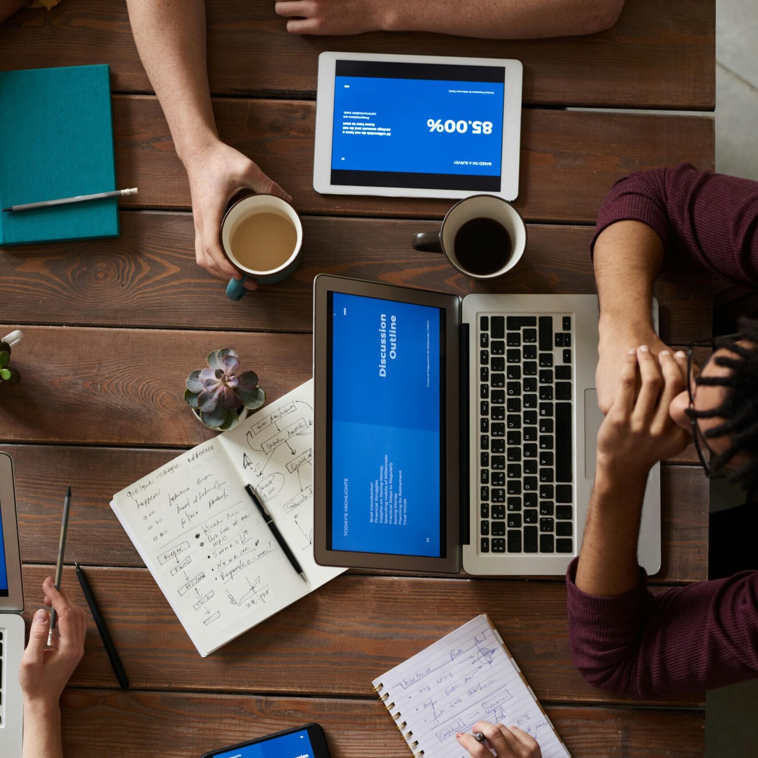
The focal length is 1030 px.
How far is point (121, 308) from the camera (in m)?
1.234
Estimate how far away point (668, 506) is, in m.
1.189
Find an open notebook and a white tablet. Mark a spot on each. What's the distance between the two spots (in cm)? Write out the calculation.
Open notebook: pixel (229, 525), depth ≈ 120.0 cm
White tablet: pixel (418, 125), depth ≈ 122.4 cm
Gap across the image ≈ 52.2 cm
Depth gap = 122.4 - 120.0 = 2.4 cm
Total distance = √(gap across the image² + depth gap²) = √(52.2² + 2.4²) = 52.3 cm
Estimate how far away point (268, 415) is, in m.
1.216
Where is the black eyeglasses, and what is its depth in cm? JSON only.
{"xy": [693, 419], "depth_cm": 101.3}
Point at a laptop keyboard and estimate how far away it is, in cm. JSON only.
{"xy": [525, 434], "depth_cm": 118.4}
